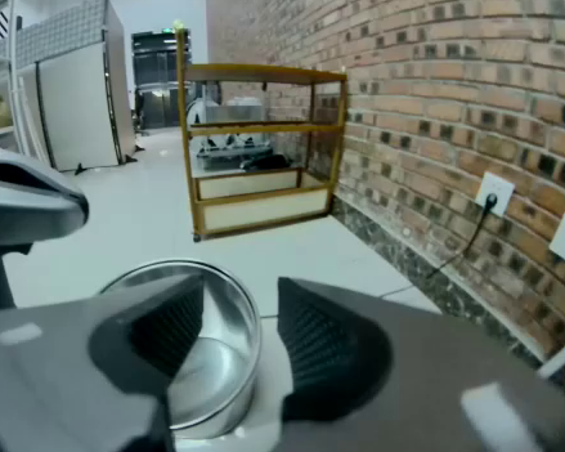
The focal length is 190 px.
**Question:** What's the z-distance of the spot at [268, 298] from the camera in cm? No need to be exact. Return JSON.
**Answer:** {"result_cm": 61}

**Question:** What's the z-distance of the spot at [138, 63] from the camera in cm? No need to be exact. Return JSON.
**Answer:** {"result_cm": 321}

**Question:** What's the z-distance of the spot at [94, 121] from the camera in cm? No need to be exact. Return JSON.
**Answer:** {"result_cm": 114}

**Question:** What's the z-distance of the spot at [415, 142] from the camera in cm? No need to be exact. Return JSON.
**Answer:** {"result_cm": 58}

